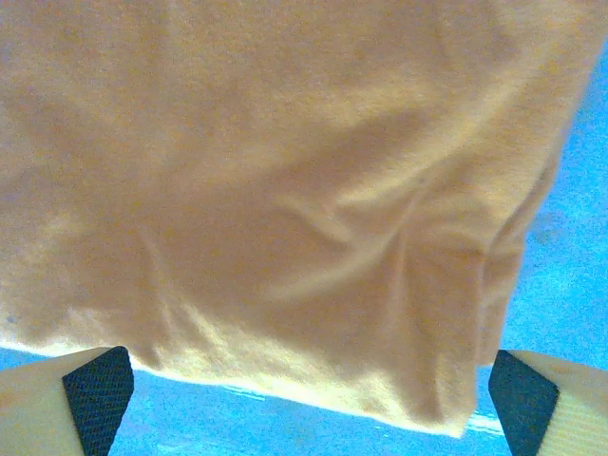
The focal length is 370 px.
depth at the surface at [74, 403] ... 8 centimetres
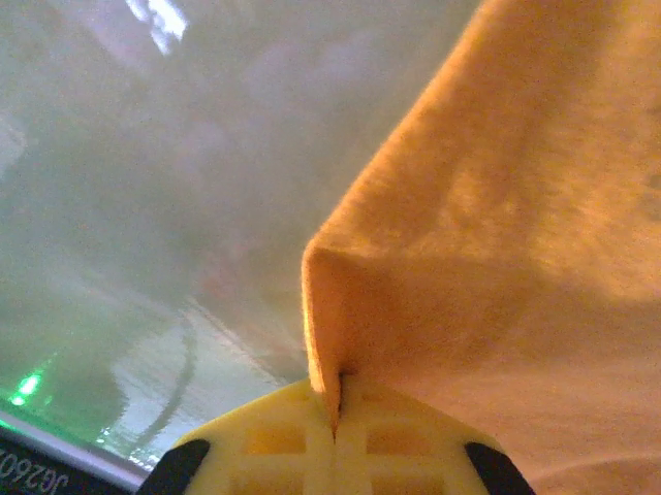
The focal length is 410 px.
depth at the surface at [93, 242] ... 7 centimetres
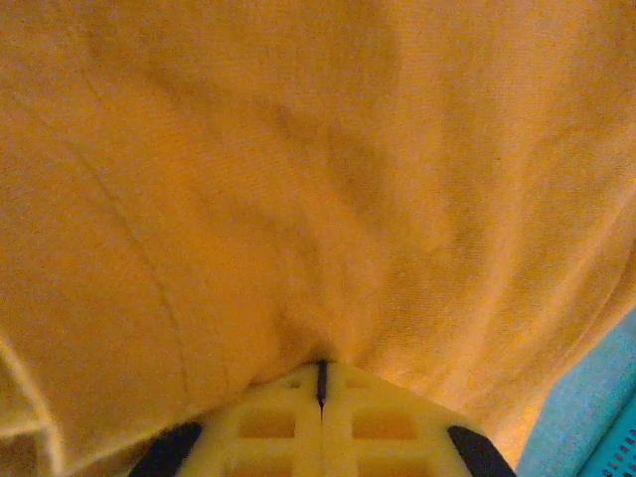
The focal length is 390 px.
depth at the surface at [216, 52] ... 6 centimetres
